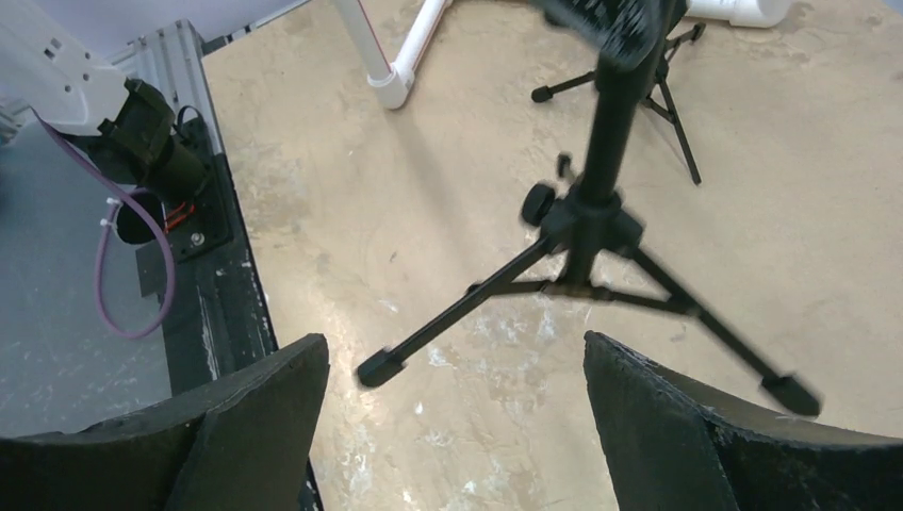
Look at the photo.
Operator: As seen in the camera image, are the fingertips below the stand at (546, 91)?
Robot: yes
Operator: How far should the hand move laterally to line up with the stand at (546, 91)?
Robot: 95 mm right
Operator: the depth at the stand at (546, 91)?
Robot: 489 mm
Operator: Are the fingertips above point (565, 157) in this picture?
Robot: no
